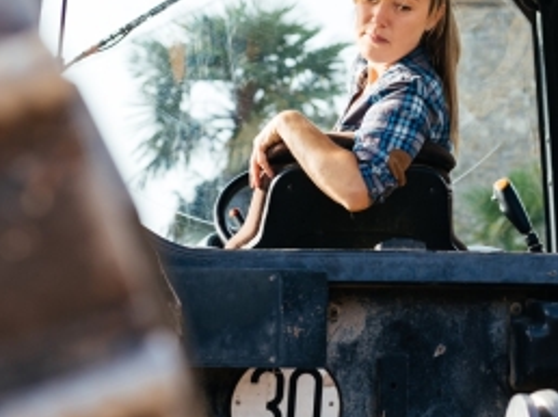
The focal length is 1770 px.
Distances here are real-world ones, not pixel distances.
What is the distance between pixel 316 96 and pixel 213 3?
13.9 inches

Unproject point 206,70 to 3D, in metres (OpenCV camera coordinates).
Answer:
(-0.16, -0.31, 4.02)

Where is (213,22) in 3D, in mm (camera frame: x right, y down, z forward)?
(-151, -428, 4079)

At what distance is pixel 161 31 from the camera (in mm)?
3983

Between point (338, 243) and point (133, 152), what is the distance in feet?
2.39

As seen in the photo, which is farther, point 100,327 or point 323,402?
point 323,402

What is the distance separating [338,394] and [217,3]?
4.63 ft

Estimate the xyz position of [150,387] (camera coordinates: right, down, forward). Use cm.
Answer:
(-6, 8, 80)

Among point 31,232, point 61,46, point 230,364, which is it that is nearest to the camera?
point 31,232

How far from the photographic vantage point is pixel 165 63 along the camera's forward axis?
396 cm

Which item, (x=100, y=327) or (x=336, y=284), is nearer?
(x=100, y=327)

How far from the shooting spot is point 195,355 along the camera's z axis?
2.80 meters

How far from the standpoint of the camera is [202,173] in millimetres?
3944

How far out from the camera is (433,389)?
9.77 ft

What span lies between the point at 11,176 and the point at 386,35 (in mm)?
2753

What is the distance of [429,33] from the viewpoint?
3.59 m

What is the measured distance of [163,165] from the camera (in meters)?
3.89

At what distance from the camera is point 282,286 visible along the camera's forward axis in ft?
9.28

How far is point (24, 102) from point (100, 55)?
10.1ft

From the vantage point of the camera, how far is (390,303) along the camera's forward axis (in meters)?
2.97

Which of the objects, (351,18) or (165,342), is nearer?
(165,342)

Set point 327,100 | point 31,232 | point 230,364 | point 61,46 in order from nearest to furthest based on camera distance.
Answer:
point 31,232 < point 230,364 < point 61,46 < point 327,100

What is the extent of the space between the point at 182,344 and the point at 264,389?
1.16 feet
